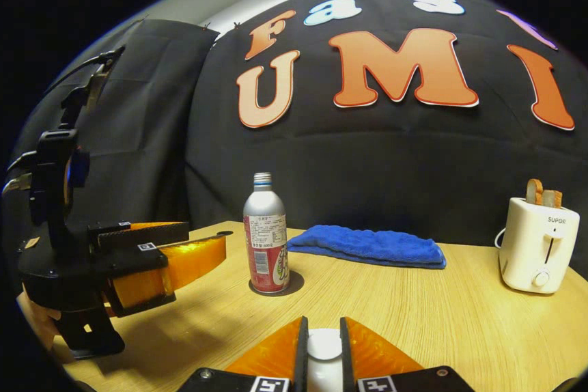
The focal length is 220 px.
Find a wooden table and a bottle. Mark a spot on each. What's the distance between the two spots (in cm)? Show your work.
Wooden table: at (429, 315), depth ≈ 25.6 cm
Bottle: at (266, 237), depth ≈ 30.5 cm
Difference across the image ≈ 26.1 cm
Depth difference = 30.5 − 25.6 = 4.9 cm
Distance = √(difference across the image² + depth difference²) = √(26.1² + 4.9²) = 26.6 cm
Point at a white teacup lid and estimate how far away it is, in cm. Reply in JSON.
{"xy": [324, 356], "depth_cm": 10.2}
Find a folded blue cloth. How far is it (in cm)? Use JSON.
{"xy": [367, 245], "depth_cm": 48.8}
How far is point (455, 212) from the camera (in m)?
0.481
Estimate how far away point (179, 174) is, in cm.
82.7
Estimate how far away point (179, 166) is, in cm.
81.7
